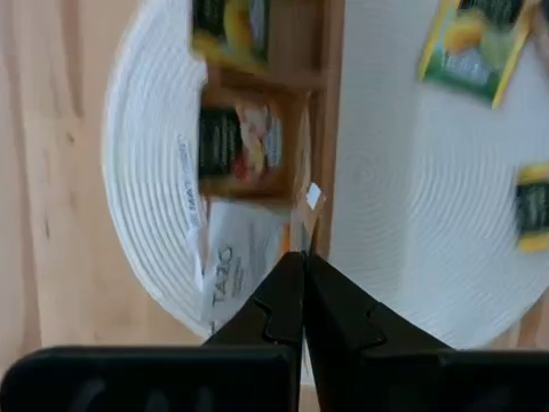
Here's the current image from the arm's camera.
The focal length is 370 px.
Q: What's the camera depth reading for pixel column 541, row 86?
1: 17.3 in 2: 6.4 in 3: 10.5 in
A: 3
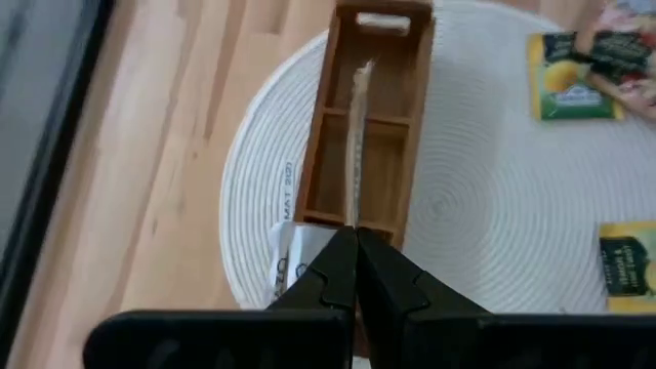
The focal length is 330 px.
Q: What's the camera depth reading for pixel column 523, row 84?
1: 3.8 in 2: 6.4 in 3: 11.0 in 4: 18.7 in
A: 3
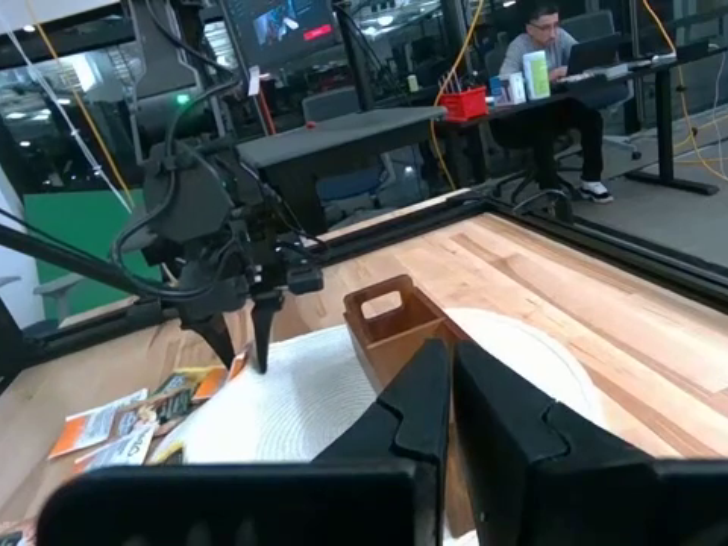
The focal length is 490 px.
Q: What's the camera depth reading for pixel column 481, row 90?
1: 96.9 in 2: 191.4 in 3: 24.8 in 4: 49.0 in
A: 1
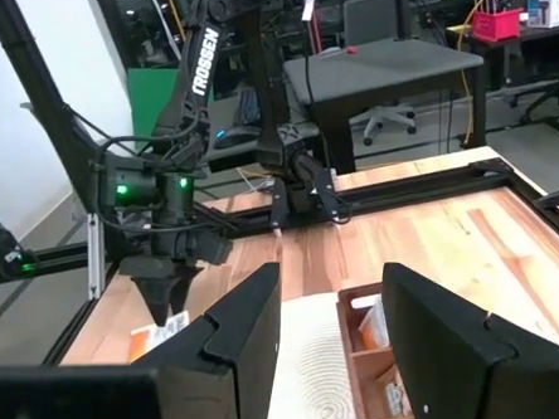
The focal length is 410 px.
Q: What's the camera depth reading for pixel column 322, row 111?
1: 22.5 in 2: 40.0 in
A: 2
